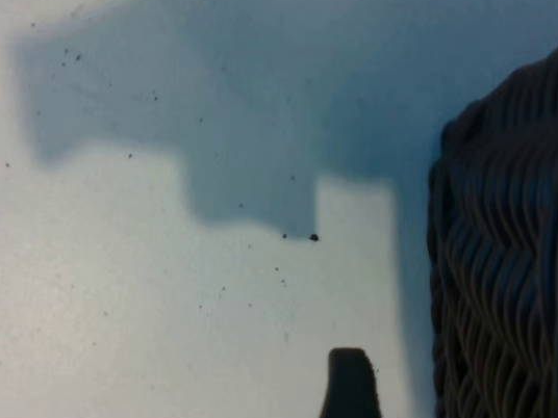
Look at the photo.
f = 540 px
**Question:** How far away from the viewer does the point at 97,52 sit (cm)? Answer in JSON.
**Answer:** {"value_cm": 14.9}

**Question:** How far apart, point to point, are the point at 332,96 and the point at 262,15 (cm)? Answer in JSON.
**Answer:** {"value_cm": 3.3}

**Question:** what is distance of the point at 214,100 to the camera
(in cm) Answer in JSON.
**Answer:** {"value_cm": 16.2}

